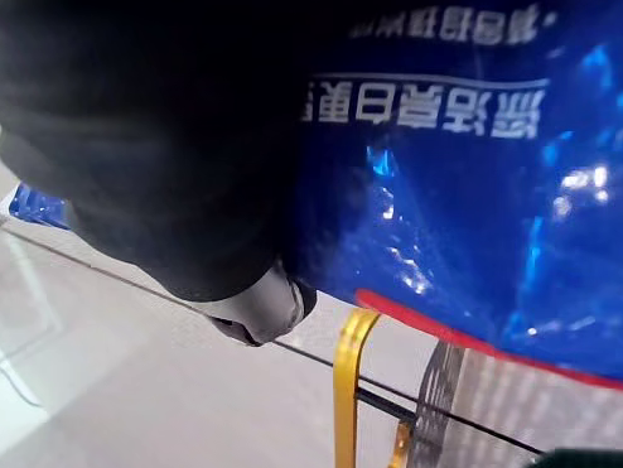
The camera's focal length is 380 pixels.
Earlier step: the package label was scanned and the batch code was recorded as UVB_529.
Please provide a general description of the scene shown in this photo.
A glossy blue package with white characters and a red edge fills the upper right of the view, beside a large dark, out-of-focus form with a grey end. Below them are a yellow strip-like piece and a dark perforated piece, set against a pale, smooth surface. Another shiny blue item is partly visible at the left.
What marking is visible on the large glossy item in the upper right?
It bears white characters, which appear upside down, along with a thin white line.
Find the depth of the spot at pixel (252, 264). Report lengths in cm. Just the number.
7.6
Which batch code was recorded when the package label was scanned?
The recorded batch code was UVB_529.
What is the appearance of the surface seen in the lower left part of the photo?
It is a pale, smooth surface crossed by a thin dark line.
